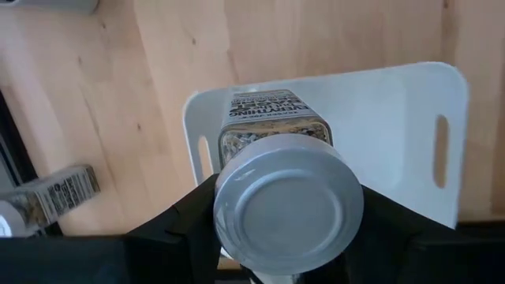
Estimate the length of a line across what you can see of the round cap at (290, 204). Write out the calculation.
Real size ≈ 4.4 cm
Opposite edges: (215, 204), (362, 204)
Size in pixels = 362 - 215 = 147 px
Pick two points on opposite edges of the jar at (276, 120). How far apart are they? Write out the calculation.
Real size ≈ 3.8 cm
Opposite edges: (221, 132), (315, 112)
Size in pixels = √((315 - 221)² + (132 - 112)²) = 96 px
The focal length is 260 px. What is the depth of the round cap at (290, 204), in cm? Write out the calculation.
Depth = focal length × real size / size in pixels = 260 × 4.4 / 147 = 7.8 cm
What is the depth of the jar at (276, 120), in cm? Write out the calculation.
Depth = focal length × real size / size in pixels = 260 × 3.8 / 96 = 10.3 cm
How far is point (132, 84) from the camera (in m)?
0.28
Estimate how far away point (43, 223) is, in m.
0.26
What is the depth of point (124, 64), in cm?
27.4
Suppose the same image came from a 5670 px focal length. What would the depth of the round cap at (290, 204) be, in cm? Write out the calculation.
Depth = focal length × real size / size in pixels = 5670 × 4.4 / 147 = 169.7 cm
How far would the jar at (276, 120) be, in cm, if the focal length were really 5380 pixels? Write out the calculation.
Depth = focal length × real size / size in pixels = 5380 × 3.8 / 96 = 213.0 cm
